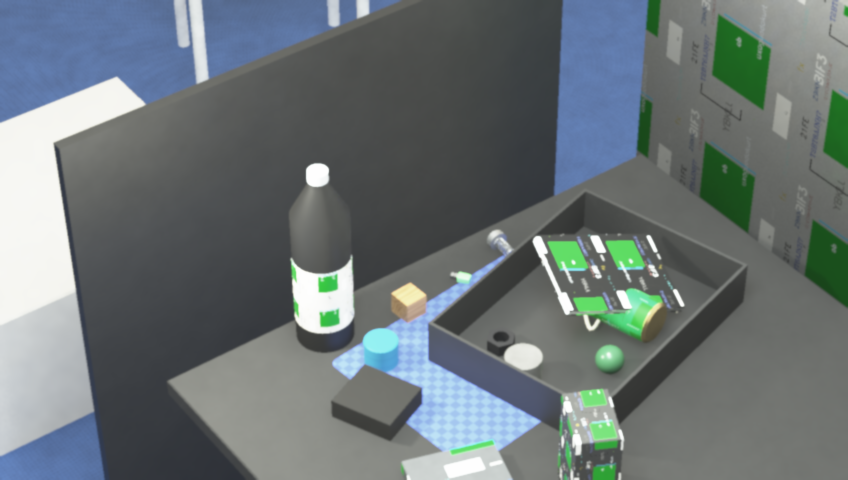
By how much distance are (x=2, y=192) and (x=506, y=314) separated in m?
1.412

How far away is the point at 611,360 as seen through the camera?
9.853ft

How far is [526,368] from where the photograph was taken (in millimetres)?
2982

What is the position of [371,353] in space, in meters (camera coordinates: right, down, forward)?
(-0.077, 0.166, 3.020)

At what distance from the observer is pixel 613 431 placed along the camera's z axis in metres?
2.725

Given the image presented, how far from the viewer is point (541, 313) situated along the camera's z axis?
10.284 ft

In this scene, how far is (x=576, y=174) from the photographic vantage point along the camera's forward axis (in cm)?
469.8

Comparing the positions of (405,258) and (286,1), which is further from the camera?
(286,1)

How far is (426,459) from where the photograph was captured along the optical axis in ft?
9.431

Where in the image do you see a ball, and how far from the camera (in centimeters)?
(609,359), 300.3 centimeters

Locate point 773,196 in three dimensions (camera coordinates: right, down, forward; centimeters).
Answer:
(54.1, -6.7, 318.6)

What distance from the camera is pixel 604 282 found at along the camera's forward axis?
3.059 meters

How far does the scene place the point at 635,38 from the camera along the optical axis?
16.776 feet

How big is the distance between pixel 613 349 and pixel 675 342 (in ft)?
0.297

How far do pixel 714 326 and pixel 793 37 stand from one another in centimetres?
44.9

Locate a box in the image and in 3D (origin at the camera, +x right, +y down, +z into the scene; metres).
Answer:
(589, 437), at (0.218, 0.261, 2.716)

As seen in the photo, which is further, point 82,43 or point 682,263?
point 82,43

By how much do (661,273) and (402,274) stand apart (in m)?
0.403

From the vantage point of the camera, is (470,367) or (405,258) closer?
(470,367)
